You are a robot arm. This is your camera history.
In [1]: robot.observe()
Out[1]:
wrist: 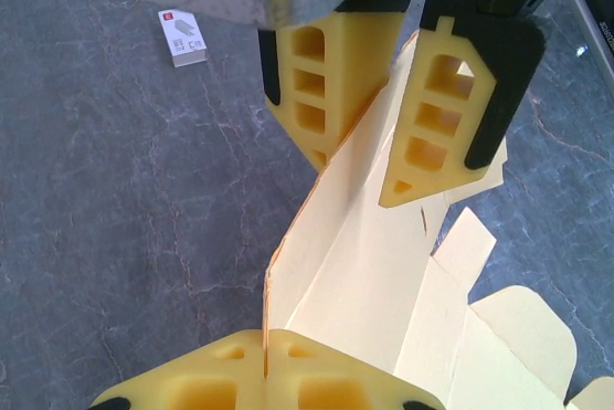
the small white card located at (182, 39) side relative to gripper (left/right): left
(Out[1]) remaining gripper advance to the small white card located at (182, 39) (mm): 333
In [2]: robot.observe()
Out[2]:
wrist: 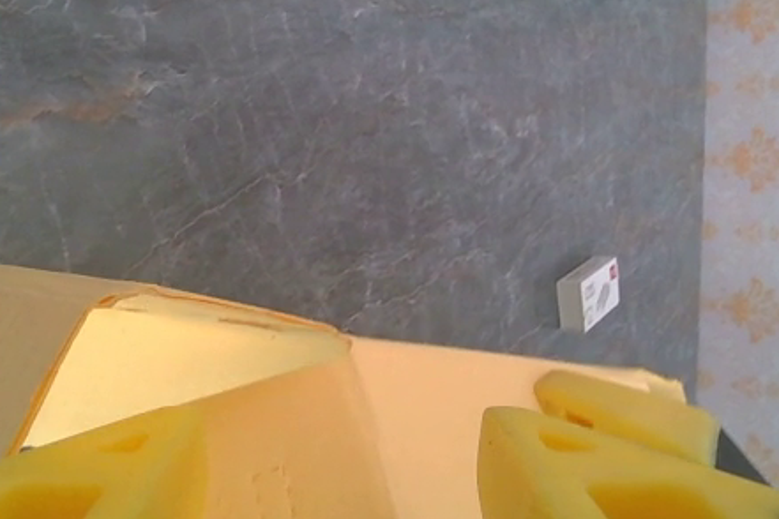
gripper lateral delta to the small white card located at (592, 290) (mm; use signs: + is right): +148
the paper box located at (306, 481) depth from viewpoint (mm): 103
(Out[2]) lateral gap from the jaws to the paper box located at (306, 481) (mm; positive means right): -5
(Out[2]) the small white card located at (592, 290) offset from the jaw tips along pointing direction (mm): 273
